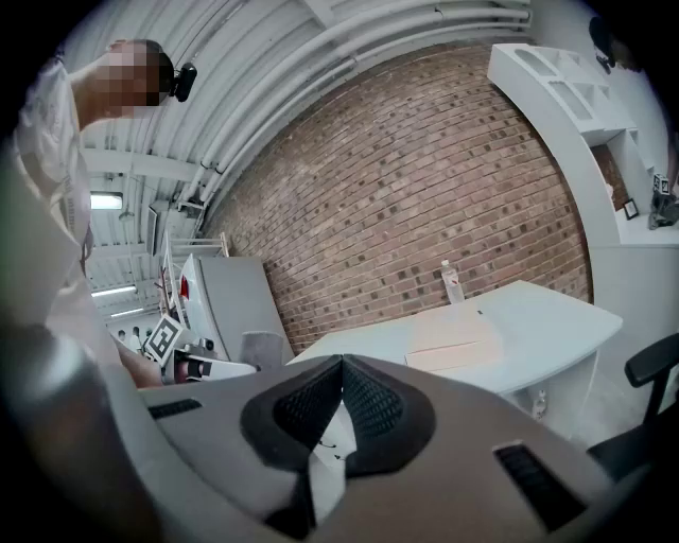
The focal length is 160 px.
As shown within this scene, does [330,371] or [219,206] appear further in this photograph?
[219,206]

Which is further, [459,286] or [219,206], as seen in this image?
[219,206]

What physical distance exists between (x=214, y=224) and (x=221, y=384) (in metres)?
2.517

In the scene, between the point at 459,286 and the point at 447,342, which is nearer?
the point at 447,342

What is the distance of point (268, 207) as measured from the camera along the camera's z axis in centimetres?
126.5

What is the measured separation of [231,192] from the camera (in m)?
1.538

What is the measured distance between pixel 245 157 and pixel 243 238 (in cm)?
86.2

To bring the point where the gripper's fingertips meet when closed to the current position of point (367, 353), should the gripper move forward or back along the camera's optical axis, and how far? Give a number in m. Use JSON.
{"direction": "forward", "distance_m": 0.503}

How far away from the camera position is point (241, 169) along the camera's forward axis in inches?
55.26

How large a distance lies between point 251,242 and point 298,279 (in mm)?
681

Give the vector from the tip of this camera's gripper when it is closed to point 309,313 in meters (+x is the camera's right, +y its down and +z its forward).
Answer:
(-0.240, 0.237, 1.071)

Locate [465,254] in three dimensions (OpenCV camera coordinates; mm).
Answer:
(631, -108, 701)

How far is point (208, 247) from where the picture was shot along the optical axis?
144.1 cm

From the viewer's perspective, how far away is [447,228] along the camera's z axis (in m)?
0.729

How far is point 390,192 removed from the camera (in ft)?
2.731

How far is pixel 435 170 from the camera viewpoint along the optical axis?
708 millimetres

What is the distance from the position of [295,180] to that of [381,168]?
0.663 metres

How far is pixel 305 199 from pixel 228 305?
0.907 m

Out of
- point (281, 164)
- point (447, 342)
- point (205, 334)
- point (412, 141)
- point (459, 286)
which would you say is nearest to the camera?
point (447, 342)

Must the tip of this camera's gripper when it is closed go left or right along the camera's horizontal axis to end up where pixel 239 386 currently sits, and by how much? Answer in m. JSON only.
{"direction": "left", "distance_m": 0.042}

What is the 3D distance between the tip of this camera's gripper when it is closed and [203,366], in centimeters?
19.8

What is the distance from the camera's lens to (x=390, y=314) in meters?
0.909

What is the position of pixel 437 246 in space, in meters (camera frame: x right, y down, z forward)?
(0.500, -0.149, 0.761)

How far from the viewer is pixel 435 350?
1.147 feet

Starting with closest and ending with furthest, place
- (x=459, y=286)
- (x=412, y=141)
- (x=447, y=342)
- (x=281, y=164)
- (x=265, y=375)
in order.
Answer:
(x=265, y=375), (x=447, y=342), (x=459, y=286), (x=412, y=141), (x=281, y=164)

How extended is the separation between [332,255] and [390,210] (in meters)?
0.454

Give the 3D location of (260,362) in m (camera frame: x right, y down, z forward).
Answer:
(-0.113, 0.121, 0.192)
